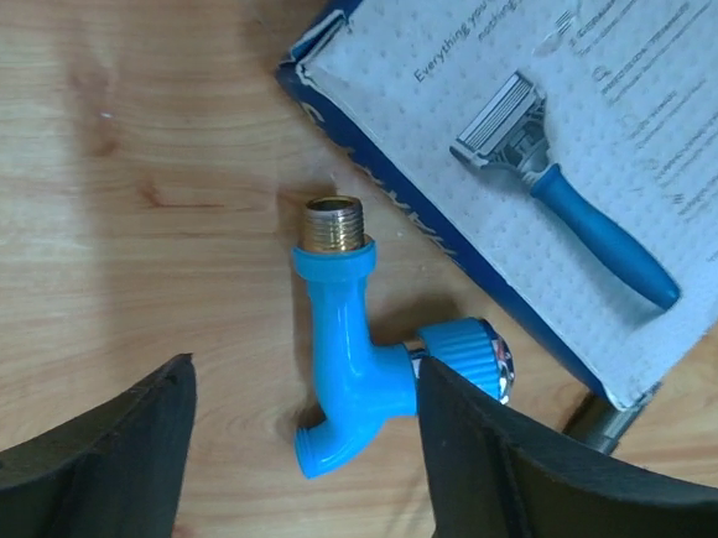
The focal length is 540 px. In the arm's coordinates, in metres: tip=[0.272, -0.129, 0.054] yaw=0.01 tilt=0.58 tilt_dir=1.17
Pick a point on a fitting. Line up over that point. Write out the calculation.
Fitting: at (364, 374)
Going straight down, the gripper lands at: (271, 301)
Error right in the image ≈ 0.029 m
Error up in the image ≈ -0.021 m
Image right, in the arm's axes = (cos(yaw), sin(yaw)) = (cos(0.01), sin(0.01)) = (1.000, 0.010)
Image up, in the arm's axes = (-sin(yaw), cos(yaw)) = (-0.010, 1.000)
Move = error right × image right + error up × image up = 0.029 × (1.000, 0.010) + (-0.021) × (-0.010, 1.000) = (0.029, -0.021) m
Target = tip + move = (0.272, -0.129) + (0.029, -0.021) = (0.301, -0.150) m
Length of the move = √(0.029² + (-0.021)²) = 0.036 m
Lined up before the move (within 0.02 m)? 0.036 ≥ 0.02, so no
